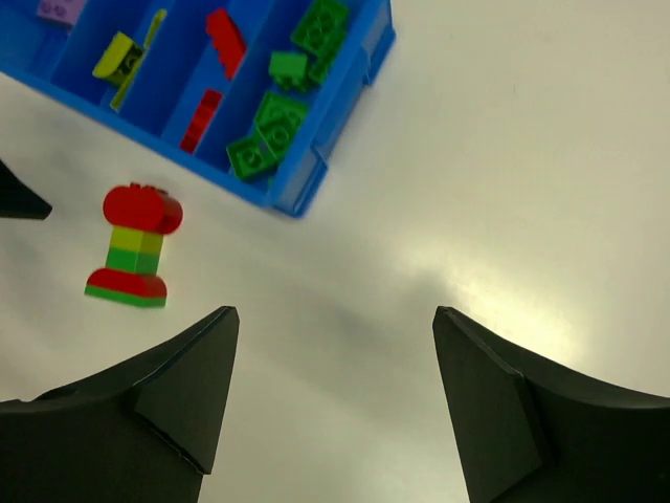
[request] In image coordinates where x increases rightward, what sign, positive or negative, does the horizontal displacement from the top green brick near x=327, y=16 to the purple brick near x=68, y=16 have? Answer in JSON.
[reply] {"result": "negative"}
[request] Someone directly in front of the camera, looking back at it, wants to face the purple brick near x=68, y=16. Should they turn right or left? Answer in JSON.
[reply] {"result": "right"}
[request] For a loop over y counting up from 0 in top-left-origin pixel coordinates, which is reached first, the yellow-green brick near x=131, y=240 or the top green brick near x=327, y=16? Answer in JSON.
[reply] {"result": "the top green brick"}
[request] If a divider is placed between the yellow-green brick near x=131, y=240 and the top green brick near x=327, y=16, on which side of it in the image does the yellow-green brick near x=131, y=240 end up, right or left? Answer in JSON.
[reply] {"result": "left"}
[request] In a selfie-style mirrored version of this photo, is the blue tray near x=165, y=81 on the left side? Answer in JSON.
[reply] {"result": "no"}
